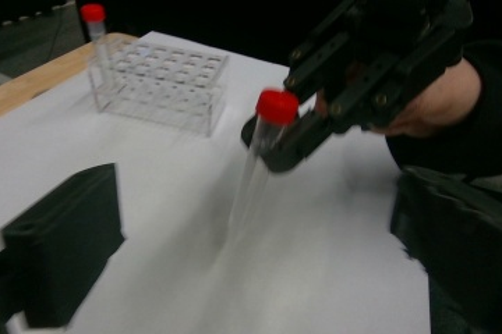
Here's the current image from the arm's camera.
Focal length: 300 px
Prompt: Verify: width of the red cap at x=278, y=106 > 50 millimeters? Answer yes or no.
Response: no

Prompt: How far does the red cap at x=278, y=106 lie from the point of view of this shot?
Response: Maybe 154 millimeters.

